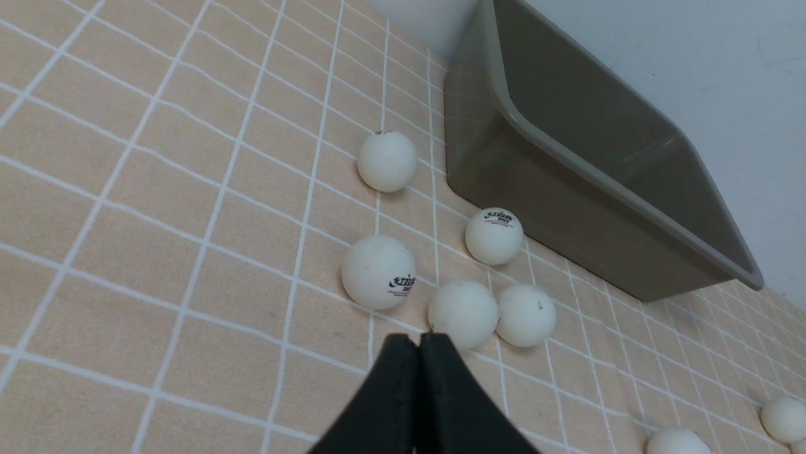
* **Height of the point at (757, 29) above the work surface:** 201 mm
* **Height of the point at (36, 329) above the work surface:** 0 mm
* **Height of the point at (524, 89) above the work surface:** 32 mm
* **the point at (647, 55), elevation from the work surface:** 121 mm
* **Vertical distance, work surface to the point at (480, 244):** 18 mm
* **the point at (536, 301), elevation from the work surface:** 38 mm
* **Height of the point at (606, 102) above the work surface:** 69 mm
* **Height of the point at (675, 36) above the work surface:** 150 mm
